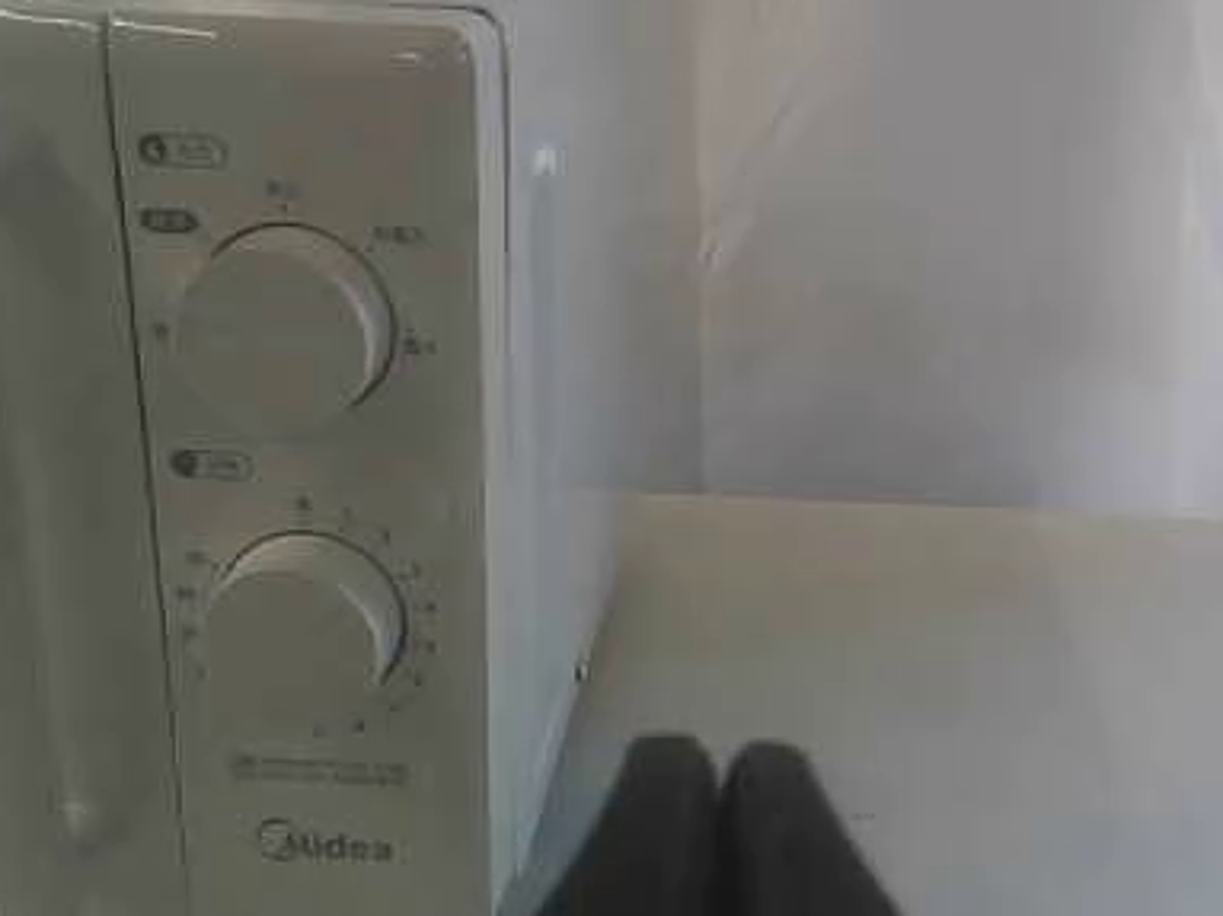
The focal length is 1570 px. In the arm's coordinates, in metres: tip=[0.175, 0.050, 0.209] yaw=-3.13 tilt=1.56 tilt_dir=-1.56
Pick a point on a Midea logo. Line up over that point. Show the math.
Midea logo: pixel (324, 847)
Spot straight below the gripper: below the image
Error right in the image ≈ -0.085 m
Error up in the image ≈ 0.186 m
Image right, in the arm's axes = (cos(yaw), sin(yaw)) = (cos(-3.13), sin(-3.13)) = (-1.000, -0.012)
Image up, in the arm's axes = (-sin(yaw), cos(yaw)) = (0.012, -1.000)
Move = error right × image right + error up × image up = -0.085 × (-1.000, -0.012) + 0.186 × (0.012, -1.000) = (0.087, -0.185) m
New position = tip + move = (0.175, 0.050) + (0.087, -0.185) = (0.262, -0.135) m
Length of the move = √(0.087² + (-0.185)²) = 0.204 m
Lined up already (within 0.02 m)? 0.204 ≥ 0.02, so no
